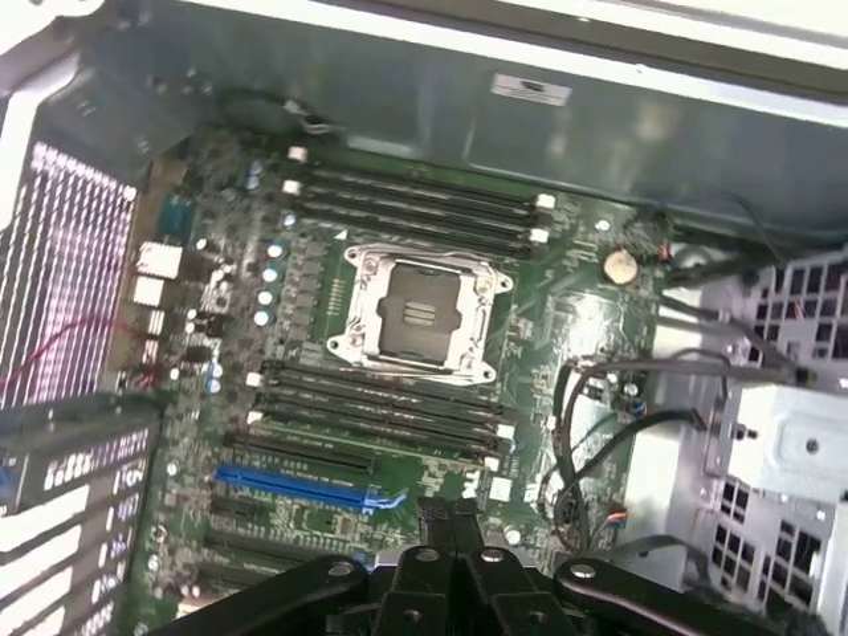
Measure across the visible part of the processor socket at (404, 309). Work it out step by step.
Physical size ≈ 8.3 cm
Edge pixels: (351, 300), (488, 325)
Size in the image = √((488 - 351)² + (325 - 300)²) = 139 px
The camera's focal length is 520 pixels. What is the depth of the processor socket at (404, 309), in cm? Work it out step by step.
Depth = focal length · physical size / size in the image = 520 · 8.3 / 139 = 31.1 cm
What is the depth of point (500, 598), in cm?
8.9
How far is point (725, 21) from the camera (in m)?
0.17
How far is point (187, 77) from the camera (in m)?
0.25
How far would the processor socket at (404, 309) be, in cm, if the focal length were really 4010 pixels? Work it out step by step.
Depth = focal length · physical size / size in the image = 4010 · 8.3 / 139 = 239.4 cm
